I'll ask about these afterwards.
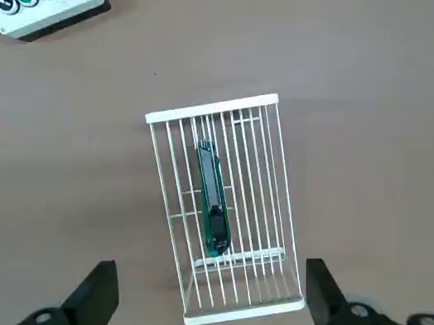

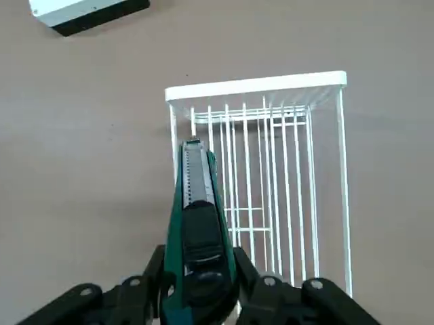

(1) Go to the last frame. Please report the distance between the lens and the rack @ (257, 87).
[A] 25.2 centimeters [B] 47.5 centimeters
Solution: A
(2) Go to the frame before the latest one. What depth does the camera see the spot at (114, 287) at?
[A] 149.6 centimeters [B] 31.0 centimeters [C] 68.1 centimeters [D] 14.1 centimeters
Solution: D
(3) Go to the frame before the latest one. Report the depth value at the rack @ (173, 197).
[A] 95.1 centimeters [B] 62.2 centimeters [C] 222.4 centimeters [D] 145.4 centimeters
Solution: B
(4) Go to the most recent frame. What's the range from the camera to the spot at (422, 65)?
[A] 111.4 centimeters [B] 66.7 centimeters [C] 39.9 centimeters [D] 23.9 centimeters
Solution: C
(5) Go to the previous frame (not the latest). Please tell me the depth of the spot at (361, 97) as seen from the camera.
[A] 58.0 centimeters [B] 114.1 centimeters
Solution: A
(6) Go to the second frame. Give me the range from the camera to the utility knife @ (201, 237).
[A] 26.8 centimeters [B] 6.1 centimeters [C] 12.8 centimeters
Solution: C
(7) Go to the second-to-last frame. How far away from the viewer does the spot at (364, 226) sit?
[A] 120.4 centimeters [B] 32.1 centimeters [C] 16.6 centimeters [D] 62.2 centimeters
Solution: D
